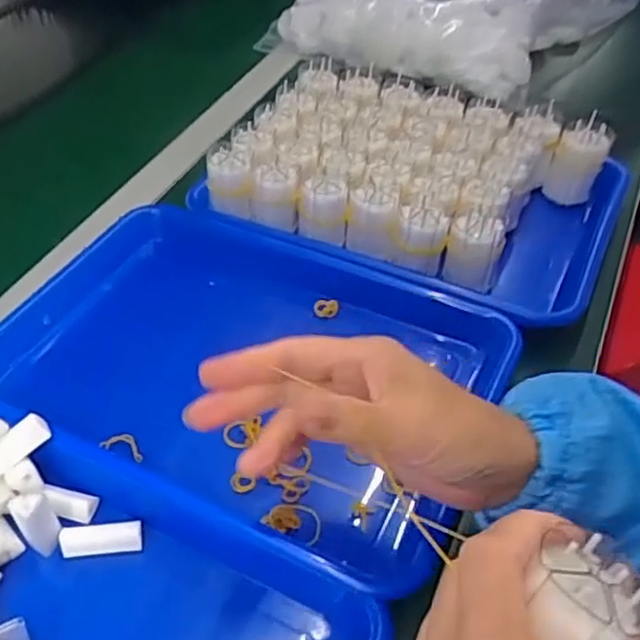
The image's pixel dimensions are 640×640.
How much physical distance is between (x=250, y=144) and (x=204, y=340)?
0.174 meters

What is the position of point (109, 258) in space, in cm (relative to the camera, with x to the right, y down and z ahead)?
(-16.8, -4.9, 54.9)

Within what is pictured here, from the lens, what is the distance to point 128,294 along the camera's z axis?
559 mm

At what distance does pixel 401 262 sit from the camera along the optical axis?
56.1 cm

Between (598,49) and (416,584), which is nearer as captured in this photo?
(416,584)

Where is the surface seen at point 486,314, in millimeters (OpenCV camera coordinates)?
(119, -3, 524)

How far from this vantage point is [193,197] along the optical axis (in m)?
0.610

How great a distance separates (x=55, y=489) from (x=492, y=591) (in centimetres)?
27.5

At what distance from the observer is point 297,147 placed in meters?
0.604

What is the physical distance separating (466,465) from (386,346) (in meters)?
0.068

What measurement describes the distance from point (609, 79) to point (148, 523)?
86.3 centimetres

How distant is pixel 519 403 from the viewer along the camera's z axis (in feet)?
1.194

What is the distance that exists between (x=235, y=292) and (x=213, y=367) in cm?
22.7

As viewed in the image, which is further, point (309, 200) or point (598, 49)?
point (598, 49)

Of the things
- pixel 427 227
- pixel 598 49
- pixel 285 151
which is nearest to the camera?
pixel 427 227

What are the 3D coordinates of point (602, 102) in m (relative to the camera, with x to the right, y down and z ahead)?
(0.358, -0.274, 0.976)

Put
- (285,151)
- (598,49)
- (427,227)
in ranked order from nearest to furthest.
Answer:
(427,227), (285,151), (598,49)

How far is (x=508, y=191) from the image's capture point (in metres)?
0.562

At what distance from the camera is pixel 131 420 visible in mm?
517

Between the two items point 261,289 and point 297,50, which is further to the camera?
point 297,50

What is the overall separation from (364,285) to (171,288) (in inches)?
6.15

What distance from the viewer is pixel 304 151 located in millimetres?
601

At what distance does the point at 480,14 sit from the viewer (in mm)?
836
